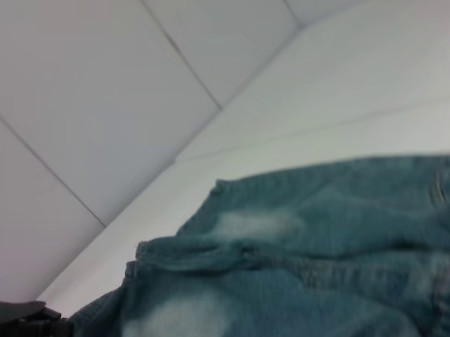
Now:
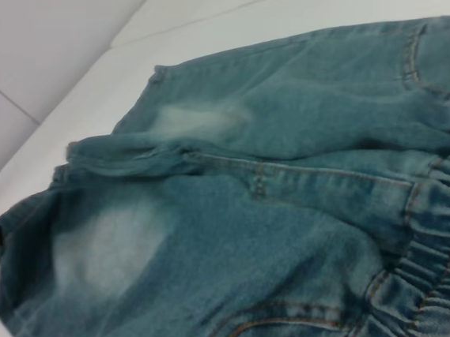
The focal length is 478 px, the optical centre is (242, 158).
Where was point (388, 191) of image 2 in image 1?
[420, 281]
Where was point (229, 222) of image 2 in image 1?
[286, 308]
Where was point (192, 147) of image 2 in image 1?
[252, 247]
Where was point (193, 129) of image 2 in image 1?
[252, 232]
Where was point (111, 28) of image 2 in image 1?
[174, 148]
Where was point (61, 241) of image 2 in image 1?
[129, 326]
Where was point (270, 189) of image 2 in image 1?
[320, 282]
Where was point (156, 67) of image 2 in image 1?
[217, 181]
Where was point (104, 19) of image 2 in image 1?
[169, 141]
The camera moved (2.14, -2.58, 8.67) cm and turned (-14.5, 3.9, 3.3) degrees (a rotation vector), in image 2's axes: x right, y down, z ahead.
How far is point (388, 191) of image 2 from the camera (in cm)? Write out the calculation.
Match in image 1: (420, 281)
Lens distortion: small
With the camera's turn undone = (420, 281) rotated by (14.5, -3.9, -3.3) degrees = (382, 147)
Shift in y = 147 - 191 = -44 px
Pixels from centre = 147 - 158 = -11 px
Depth = (focal length * move down - pixels from centre * move ahead) / shift = (478 * (-2.58) - (-11) * 8.67) / (-44) = (-1233.24 - (-95.37)) / (-44) = -1137.87 / (-44) = 25.9 cm
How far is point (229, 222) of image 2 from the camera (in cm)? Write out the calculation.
Match in image 1: (286, 308)
Lens distortion: small
With the camera's turn undone = (286, 308) rotated by (14.5, -3.9, -3.3) degrees = (257, 180)
Shift in y = 180 - 222 = -42 px
Pixels from centre = 180 - 158 = 22 px
Depth = (focal length * move down - pixels from centre * move ahead) / shift = (478 * (-2.58) - 22 * 8.67) / (-42) = (-1233.24 - 190.74) / (-42) = -1423.98 / (-42) = 33.9 cm
